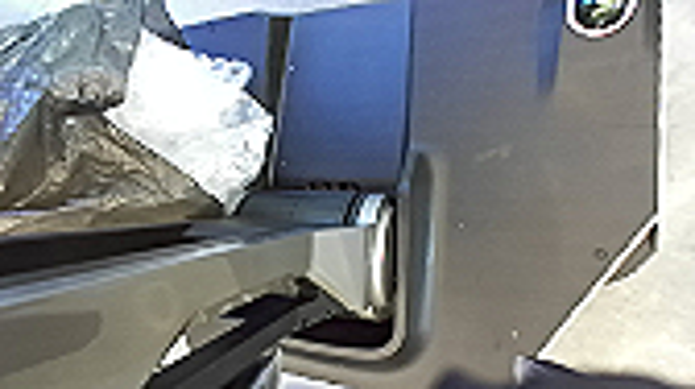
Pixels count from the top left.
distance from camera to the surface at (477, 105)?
0.371 m or so.

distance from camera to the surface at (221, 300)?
0.173 m or so.

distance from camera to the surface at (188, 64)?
0.324 m or so.

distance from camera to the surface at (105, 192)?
0.254 m or so.

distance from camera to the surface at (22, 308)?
0.106 m or so.

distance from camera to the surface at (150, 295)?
0.144 m or so.

